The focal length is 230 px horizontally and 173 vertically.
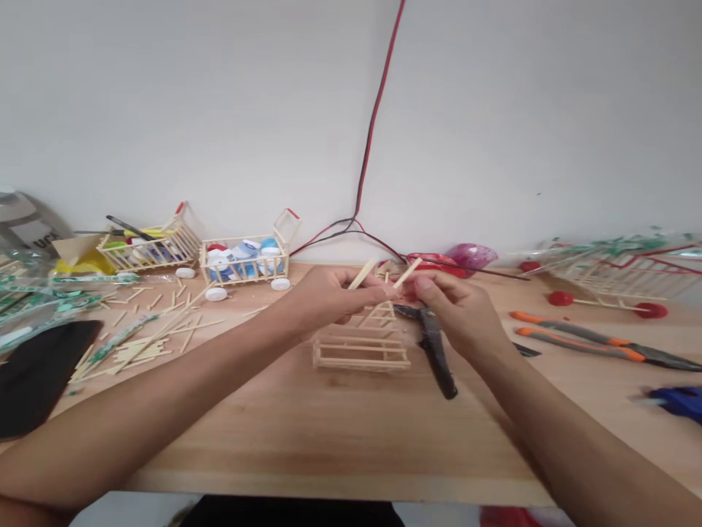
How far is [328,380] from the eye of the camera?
28.2cm

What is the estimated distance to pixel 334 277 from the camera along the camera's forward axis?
219 millimetres

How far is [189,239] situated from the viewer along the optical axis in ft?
1.17

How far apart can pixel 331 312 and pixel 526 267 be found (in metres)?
0.51

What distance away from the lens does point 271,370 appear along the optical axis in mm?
269

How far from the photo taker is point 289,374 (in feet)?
0.89

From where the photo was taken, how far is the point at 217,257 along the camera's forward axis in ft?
1.08

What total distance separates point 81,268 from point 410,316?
53.6 centimetres

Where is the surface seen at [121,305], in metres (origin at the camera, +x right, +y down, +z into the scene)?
(-0.363, 0.090, 0.304)

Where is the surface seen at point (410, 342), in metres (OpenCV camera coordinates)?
(0.080, 0.147, 0.348)

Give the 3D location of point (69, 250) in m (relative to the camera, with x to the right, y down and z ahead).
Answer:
(-0.431, -0.026, 0.277)

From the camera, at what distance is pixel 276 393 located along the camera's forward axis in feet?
0.83

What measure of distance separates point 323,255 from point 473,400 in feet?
1.20

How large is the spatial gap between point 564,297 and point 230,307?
54.5cm

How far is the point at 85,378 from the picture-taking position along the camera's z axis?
20.9 cm

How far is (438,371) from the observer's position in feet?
1.01
